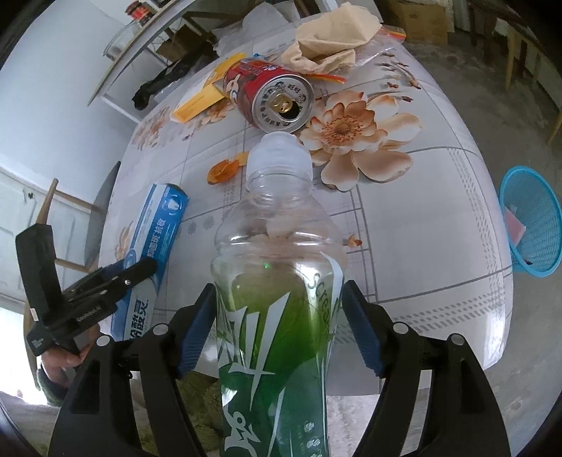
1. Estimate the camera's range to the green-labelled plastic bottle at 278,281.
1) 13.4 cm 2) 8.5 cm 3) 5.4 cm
2
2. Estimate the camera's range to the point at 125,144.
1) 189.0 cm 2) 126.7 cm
2
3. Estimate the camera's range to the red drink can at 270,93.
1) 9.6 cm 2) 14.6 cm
2
